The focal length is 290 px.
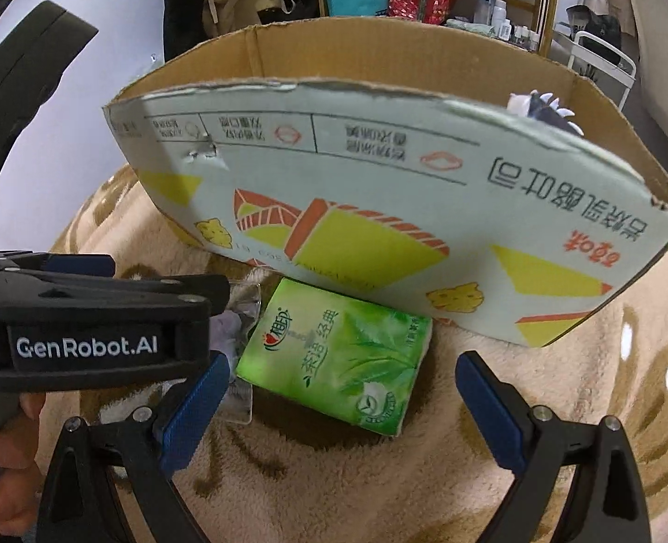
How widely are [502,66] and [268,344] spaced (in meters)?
0.21

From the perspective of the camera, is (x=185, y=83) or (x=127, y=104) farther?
(x=185, y=83)

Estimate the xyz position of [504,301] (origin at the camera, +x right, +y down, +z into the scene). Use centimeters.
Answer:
(7.0, 1.2, 10.2)

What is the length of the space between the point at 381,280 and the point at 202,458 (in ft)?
0.44

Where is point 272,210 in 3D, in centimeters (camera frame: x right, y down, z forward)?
(-2.4, -2.4, 10.9)

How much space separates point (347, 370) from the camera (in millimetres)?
109

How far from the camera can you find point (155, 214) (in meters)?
0.20

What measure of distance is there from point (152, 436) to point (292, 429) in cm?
8.2

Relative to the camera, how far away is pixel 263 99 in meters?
0.07

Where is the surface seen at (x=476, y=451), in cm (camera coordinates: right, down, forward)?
(7.1, 9.0, 11.0)

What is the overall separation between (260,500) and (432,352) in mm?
118

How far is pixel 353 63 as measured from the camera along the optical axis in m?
0.17

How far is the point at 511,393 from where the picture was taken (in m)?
0.07

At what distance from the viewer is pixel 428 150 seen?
0.207 feet

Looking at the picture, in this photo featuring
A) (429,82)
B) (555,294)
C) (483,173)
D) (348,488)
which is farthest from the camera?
(429,82)

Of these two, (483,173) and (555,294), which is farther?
(555,294)

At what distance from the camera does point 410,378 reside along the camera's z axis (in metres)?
0.10

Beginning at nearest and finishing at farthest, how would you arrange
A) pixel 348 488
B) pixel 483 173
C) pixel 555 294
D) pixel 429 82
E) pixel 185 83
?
pixel 483 173 < pixel 555 294 < pixel 348 488 < pixel 185 83 < pixel 429 82

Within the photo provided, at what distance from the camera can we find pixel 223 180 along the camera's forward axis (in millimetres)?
104

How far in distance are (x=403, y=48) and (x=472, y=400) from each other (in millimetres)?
203

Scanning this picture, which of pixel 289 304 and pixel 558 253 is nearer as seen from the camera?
pixel 558 253

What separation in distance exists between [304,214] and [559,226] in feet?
0.28

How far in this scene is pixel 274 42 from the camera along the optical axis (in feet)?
0.54
